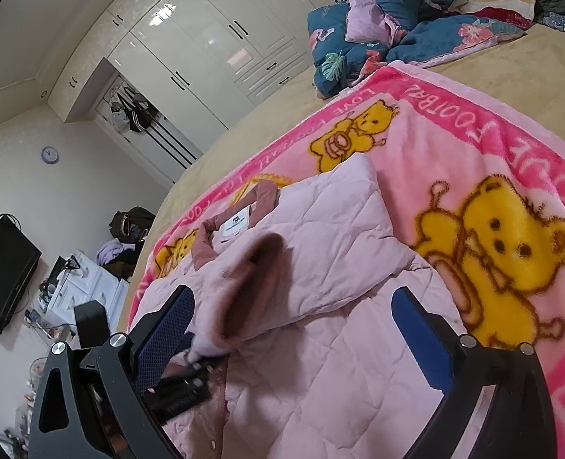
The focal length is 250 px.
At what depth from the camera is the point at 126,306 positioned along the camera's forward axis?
0.84 m

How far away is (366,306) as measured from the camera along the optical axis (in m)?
0.20

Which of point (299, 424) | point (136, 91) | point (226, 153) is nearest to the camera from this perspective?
point (299, 424)

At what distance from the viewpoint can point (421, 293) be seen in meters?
0.17

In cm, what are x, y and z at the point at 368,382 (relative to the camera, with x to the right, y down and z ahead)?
(6.6, 12.3, 15.9)

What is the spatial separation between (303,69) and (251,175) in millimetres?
2162

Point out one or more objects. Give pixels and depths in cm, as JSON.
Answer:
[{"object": "pink bear-print blanket", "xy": [494, 150], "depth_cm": 20.8}]

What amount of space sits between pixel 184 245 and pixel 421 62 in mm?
858

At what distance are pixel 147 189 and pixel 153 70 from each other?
5.352 ft

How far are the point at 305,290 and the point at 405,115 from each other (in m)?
0.35

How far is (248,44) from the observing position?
1942 mm

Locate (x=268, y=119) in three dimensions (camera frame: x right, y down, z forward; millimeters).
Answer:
(-68, -518, 1072)

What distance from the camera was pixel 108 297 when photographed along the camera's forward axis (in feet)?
4.52

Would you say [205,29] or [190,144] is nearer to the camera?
[205,29]

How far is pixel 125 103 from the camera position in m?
2.49

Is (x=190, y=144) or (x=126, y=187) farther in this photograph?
(x=190, y=144)

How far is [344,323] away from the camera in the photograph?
0.21 metres

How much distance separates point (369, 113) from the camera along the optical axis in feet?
1.53
